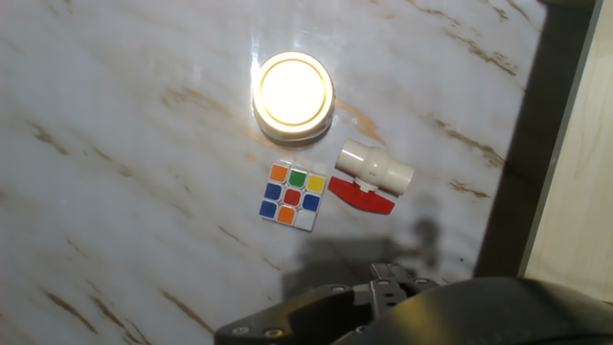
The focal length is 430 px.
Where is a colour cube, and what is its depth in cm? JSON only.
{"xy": [297, 186], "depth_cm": 41.5}
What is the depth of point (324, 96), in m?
0.379
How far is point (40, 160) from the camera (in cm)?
46.2
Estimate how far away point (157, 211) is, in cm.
46.7
